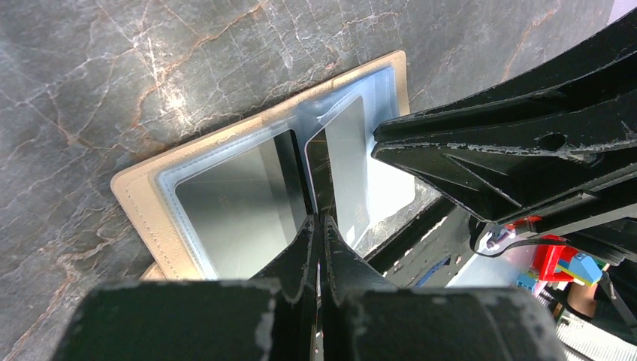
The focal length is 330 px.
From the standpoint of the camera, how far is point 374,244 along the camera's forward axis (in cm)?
24.2

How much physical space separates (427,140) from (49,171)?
0.489ft

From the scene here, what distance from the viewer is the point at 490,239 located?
41.6 centimetres

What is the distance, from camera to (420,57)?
0.651 ft

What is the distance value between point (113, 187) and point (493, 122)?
165 mm

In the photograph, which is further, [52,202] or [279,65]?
[279,65]

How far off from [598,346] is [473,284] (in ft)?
14.389

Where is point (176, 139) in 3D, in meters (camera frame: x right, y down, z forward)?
(-0.054, -0.016, 0.119)

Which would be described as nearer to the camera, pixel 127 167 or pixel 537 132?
pixel 127 167

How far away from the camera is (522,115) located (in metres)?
0.153

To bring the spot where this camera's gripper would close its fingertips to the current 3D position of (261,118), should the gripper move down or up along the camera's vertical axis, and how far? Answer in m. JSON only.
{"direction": "up", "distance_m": 0.045}

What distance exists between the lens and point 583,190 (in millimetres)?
141

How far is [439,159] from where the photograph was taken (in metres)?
0.166

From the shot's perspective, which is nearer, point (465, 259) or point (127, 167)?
point (127, 167)

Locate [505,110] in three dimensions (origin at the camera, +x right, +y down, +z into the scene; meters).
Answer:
(0.086, -0.034, 0.153)

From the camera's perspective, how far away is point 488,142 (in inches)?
5.71

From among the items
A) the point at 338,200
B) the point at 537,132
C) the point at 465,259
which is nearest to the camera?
the point at 537,132

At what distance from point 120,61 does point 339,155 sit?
0.102 meters

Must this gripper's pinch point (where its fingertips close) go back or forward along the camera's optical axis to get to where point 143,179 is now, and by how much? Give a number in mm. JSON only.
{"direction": "back", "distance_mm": 37}

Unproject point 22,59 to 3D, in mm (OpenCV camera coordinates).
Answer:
(-79, -32, 85)

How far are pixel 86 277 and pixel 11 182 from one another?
1.61 inches

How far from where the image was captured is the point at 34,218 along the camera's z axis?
99mm

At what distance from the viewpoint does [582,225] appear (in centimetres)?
15.7

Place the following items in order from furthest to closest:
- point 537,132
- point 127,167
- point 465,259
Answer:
point 465,259 > point 537,132 > point 127,167

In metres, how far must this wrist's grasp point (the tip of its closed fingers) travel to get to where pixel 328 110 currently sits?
0.053

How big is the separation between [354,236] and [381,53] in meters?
0.108

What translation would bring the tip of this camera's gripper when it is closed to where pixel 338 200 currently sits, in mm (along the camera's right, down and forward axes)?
(10, -8, 28)
